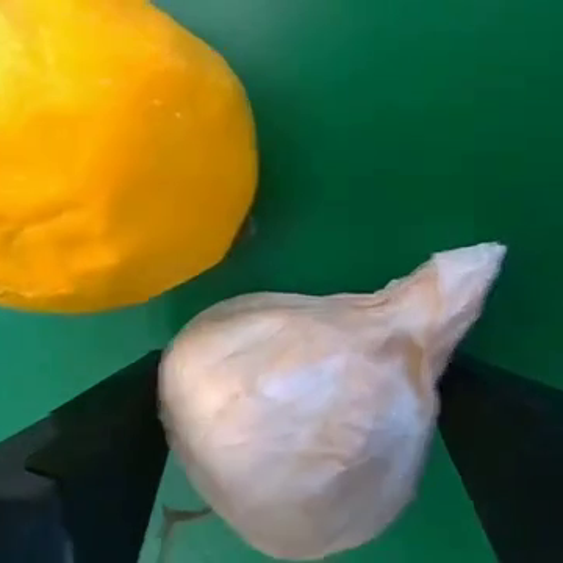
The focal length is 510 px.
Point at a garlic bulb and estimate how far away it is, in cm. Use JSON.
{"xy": [299, 374], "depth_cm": 7.3}
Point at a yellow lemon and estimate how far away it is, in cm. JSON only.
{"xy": [17, 133], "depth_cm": 5.5}
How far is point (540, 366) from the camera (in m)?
0.11
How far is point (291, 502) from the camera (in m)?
0.07
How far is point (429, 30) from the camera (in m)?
0.09
